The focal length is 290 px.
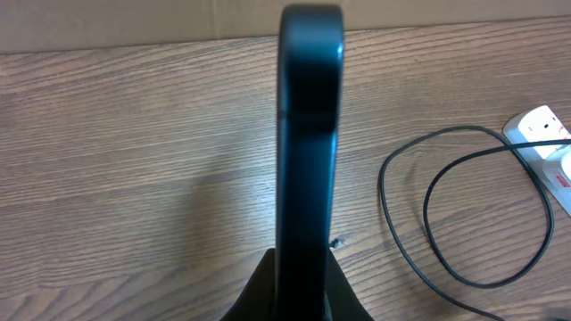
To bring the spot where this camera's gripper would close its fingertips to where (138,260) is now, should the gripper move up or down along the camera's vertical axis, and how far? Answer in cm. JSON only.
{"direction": "down", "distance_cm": 7.1}

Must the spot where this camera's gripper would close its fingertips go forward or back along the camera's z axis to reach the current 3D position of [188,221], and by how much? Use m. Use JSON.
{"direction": "forward", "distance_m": 0.220}

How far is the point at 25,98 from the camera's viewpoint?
311 millimetres

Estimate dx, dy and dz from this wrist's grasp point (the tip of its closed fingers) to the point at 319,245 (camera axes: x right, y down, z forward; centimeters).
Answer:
(0.8, -1.6, -3.6)

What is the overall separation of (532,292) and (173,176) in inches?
18.15

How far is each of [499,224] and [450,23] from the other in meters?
0.283

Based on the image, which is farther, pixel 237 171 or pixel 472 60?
pixel 472 60

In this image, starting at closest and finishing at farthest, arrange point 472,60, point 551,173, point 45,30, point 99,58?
point 45,30 → point 99,58 → point 551,173 → point 472,60

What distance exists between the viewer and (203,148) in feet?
1.084

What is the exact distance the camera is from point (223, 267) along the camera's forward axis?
0.313 m

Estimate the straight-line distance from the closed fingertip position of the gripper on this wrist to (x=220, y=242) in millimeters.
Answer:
239

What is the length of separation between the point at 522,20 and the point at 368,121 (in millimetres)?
304

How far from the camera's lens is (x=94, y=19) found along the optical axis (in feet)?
0.946

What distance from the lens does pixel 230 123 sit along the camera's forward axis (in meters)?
0.340

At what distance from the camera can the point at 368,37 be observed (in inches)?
15.16

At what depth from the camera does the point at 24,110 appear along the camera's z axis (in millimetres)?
309

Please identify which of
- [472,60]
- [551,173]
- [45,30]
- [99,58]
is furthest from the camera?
[472,60]

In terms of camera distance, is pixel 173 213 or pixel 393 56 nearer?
pixel 173 213

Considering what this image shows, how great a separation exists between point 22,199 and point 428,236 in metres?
0.450

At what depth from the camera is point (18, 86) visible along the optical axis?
31.2 centimetres

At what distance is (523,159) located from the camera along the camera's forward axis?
0.386 meters

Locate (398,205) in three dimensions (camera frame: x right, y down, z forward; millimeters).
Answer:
(137, 54, 354)

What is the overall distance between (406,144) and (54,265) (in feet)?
1.359

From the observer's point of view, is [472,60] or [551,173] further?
[472,60]

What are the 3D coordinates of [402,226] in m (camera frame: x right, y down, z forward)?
(0.141, 0.080, 0.350)

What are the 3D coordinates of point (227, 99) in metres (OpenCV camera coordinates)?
(-0.069, -0.073, 0.344)

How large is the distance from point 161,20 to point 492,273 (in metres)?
0.488
